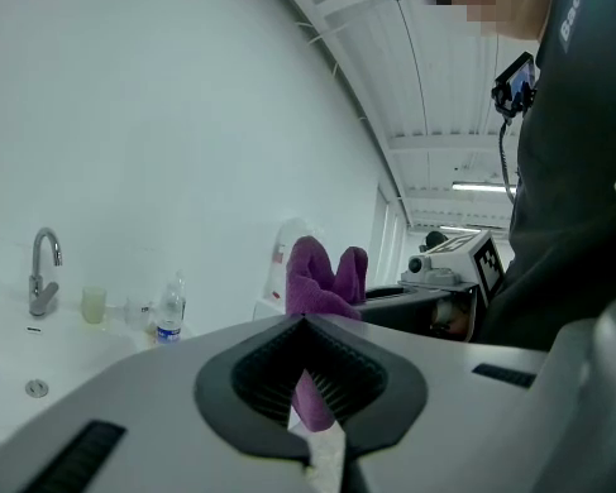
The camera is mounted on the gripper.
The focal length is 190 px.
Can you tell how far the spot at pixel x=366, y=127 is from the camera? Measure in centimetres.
About 198 centimetres

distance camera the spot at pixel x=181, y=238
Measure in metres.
About 0.65 metres

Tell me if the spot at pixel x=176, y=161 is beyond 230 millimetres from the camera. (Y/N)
Y

